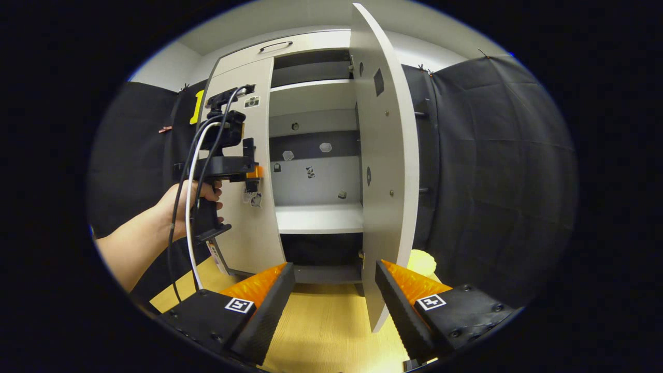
(1) Please compute the straight-line distance between the surface at (254, 141) and the surface at (405, 195). Say it as you would aloud.
Solution: Thirty-seven centimetres.
(2) Please compute the straight-line distance between the surface at (211, 225) and the surface at (421, 148). Say it as you would aloud.
Solution: One hundred three centimetres.
(3) Please compute the straight-line distance between the surface at (339, 276) and the surface at (253, 258). Say it as you would aloud.
Solution: Twenty-eight centimetres.
